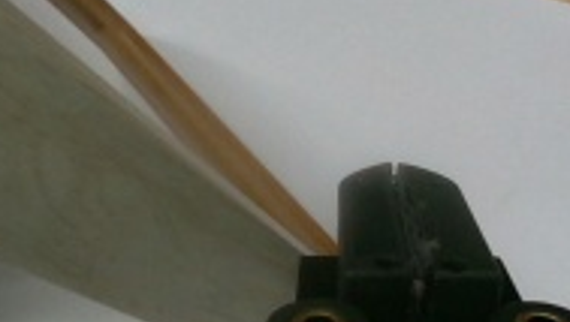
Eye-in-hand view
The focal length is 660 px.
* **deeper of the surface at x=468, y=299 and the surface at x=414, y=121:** The surface at x=414, y=121
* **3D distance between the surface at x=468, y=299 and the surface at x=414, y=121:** 21cm
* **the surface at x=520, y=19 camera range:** 32cm
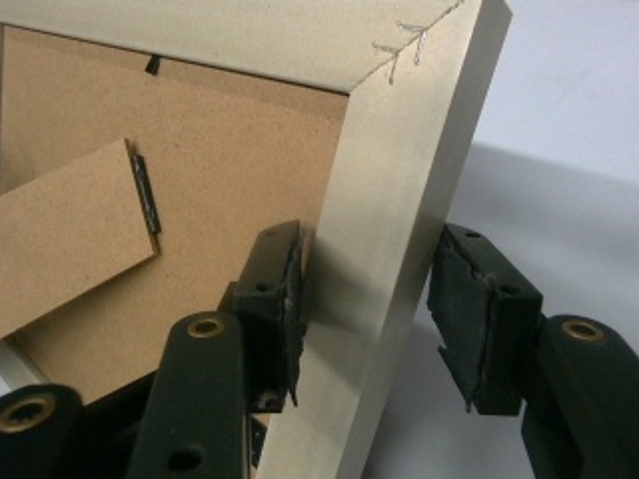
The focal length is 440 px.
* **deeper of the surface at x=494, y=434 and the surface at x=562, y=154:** The surface at x=562, y=154
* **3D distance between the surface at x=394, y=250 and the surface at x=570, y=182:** 14cm
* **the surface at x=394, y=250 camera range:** 9cm
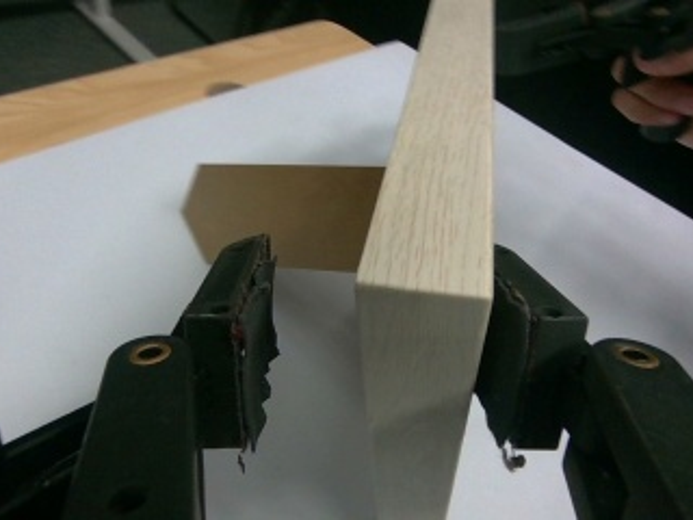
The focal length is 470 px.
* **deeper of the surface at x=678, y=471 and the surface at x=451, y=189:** The surface at x=451, y=189
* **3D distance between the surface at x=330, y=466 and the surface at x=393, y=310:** 19cm
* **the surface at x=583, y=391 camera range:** 7cm
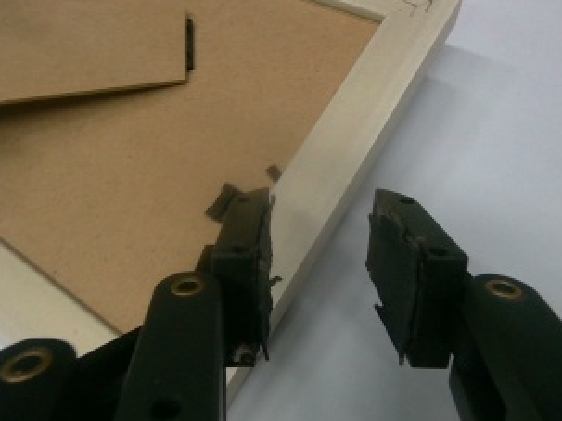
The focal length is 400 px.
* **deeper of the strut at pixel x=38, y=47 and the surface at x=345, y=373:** The strut at pixel x=38, y=47
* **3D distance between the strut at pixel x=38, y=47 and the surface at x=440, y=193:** 18cm
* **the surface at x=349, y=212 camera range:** 16cm
